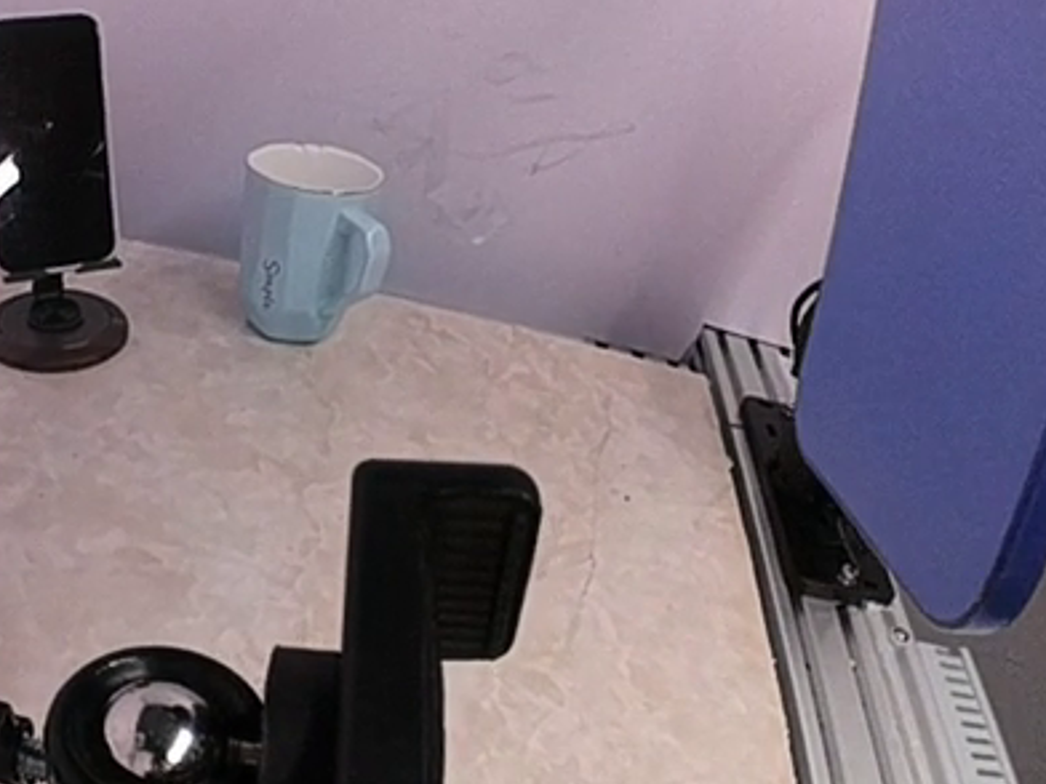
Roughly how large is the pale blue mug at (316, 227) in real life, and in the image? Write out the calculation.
Physical size ≈ 12.7 cm
Edge pixels: (316, 145), (316, 340)
Size in pixels = 340 − 145 = 195 px
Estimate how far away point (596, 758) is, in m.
0.379
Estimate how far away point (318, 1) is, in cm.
62.9
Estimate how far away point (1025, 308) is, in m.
0.090
